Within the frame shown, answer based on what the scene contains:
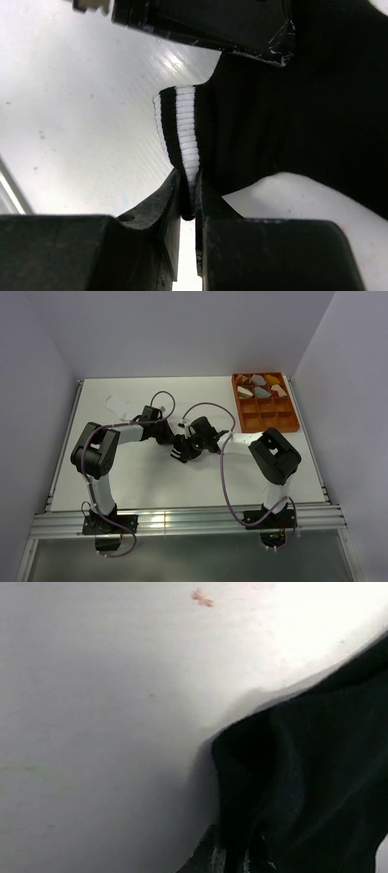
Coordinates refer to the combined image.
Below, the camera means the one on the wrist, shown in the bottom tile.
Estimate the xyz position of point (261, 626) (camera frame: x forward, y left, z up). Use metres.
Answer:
(0.131, -0.017, 0.026)

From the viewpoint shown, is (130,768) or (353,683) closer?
(130,768)

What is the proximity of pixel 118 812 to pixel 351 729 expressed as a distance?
0.256 feet

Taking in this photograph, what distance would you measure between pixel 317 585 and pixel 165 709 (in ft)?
0.175

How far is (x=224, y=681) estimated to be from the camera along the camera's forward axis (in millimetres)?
131

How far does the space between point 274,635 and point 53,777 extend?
6.6cm

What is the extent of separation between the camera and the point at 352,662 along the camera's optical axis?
0.156 metres

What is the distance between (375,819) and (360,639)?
0.250ft

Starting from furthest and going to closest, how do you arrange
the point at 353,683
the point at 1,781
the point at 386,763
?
the point at 386,763 → the point at 353,683 → the point at 1,781

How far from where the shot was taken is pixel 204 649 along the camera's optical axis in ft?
0.408

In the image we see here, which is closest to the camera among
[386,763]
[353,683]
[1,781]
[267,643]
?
[1,781]

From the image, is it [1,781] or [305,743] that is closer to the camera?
[1,781]

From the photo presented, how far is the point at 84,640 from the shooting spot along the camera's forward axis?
0.353 ft

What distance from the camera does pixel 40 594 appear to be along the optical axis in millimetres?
100

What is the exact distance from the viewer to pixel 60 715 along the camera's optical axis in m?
0.111

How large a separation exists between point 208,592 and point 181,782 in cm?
4.8

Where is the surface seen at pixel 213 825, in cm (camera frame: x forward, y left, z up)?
(14.4, -0.6, -2.8)

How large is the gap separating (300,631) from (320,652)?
1.1 cm

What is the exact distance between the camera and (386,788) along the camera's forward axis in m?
0.188

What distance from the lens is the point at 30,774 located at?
112 mm

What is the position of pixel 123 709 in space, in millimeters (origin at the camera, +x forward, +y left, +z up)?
(118, 15, 4)

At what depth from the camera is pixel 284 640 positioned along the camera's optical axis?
138 millimetres

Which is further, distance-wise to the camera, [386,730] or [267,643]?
[386,730]
